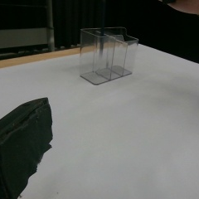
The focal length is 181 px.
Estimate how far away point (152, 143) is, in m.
0.26
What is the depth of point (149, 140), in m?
0.26
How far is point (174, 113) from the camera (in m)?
0.33
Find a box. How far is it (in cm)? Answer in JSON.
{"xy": [109, 54], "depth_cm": 36.7}
